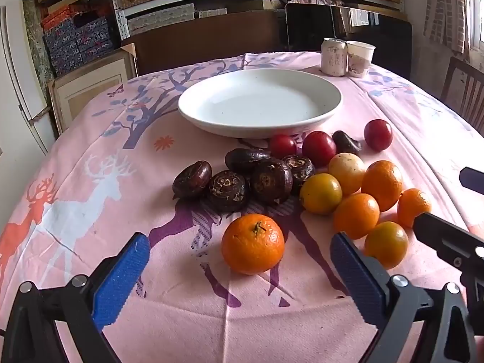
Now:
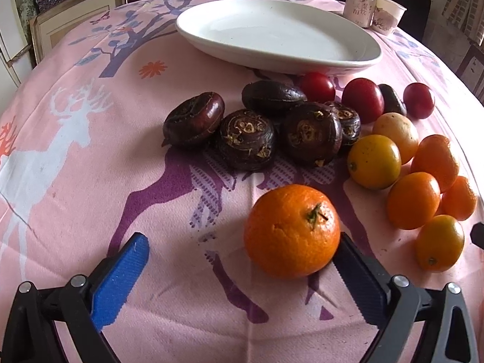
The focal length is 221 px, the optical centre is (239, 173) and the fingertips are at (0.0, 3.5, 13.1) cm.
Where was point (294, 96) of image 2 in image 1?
[258, 157]
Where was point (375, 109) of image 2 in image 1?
[327, 154]
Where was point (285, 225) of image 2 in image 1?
[239, 235]
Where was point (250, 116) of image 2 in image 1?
[228, 175]
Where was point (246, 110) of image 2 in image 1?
[227, 171]
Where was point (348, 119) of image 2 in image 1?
[301, 166]
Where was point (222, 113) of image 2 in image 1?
[210, 174]
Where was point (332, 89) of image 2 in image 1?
[293, 145]
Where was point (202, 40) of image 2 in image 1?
[197, 121]
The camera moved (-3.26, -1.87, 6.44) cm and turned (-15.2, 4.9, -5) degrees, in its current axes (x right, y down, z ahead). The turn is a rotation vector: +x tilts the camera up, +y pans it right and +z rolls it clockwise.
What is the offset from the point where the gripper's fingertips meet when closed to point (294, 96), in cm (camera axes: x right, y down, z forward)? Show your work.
In image 1: (258, 157)
Lens distortion: too large to triangulate
Depth by eye: about 13.6 cm
Right of the camera: about 3.6 cm
Down from the camera: about -5.1 cm
Offset = (right, down, depth) - fingertips = (3.6, -5.1, 13.6) - (0.0, 3.5, 13.1) = (3.6, -8.6, 0.5) cm
Between the fingers? no
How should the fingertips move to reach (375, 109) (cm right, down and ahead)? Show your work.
In image 1: (327, 154)
Lens distortion: too large to triangulate
Depth by eye: about 14.7 cm
Right of the camera: about 10.9 cm
Down from the camera: about -5.1 cm
Offset = (right, down, depth) - fingertips = (10.9, -5.1, 14.7) - (0.0, 3.5, 13.1) = (10.9, -8.6, 1.6) cm
Between the fingers? no
